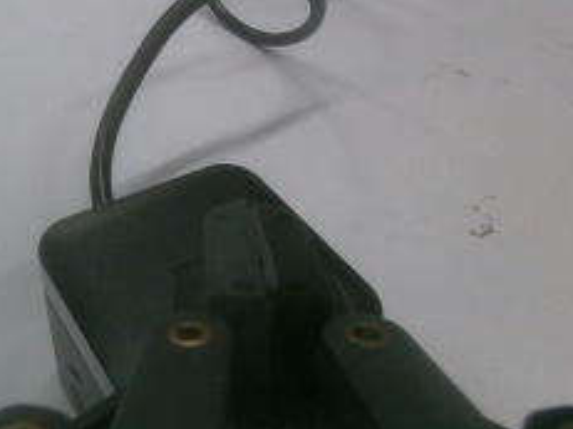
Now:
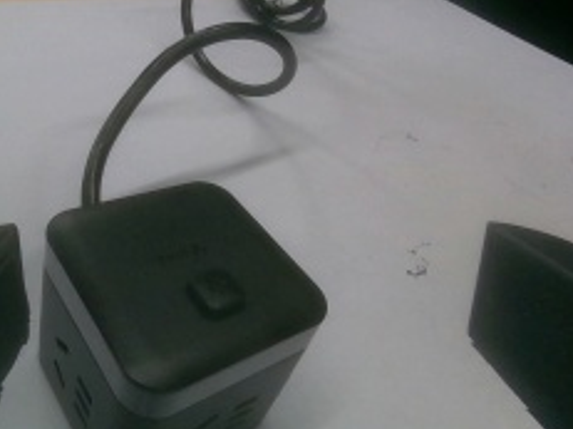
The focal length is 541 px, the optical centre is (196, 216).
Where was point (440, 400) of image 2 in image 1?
[520, 384]
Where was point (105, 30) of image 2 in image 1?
out of view
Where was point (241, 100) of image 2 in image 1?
[266, 51]
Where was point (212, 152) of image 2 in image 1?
[237, 115]
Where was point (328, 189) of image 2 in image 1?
[372, 144]
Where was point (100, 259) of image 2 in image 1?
[104, 275]
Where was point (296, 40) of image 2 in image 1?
out of view
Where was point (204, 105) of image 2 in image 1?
[226, 62]
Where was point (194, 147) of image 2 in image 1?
[218, 111]
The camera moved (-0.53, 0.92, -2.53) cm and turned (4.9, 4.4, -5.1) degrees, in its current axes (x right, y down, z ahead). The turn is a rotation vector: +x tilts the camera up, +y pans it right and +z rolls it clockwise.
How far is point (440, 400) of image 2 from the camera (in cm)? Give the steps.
Match in image 1: (520, 384)
Lens distortion: small
With the camera's turn undone = (520, 384) rotated by (-4.9, -4.4, 5.1) degrees = (457, 455)
Parallax in y = 455 − 400 = 55 px
Pixels from centre = 455 − 216 = 239 px
Depth = (focal length × move down − pixels from centre × move ahead) ÷ parallax = (541 × 0.92 − 239 × (-2.53)) ÷ 55 = (497.72 − (-604.67)) ÷ 55 = 1102.39 ÷ 55 = 20.0 cm
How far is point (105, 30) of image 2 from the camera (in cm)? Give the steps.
Match in image 1: out of view, so can't triangulate
Estimated depth ≈ 36.8 cm
